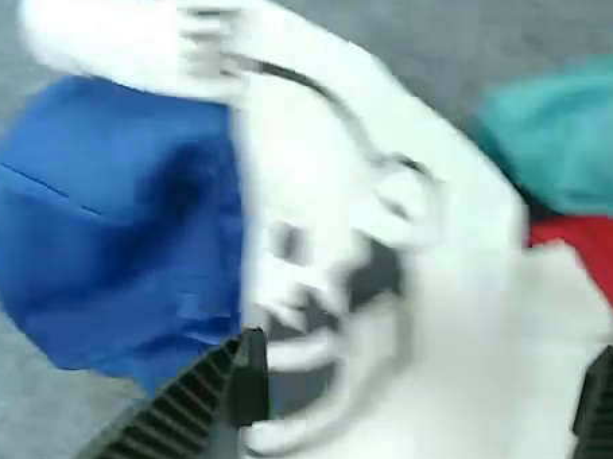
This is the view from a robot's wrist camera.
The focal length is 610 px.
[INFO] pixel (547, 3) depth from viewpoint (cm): 29.5
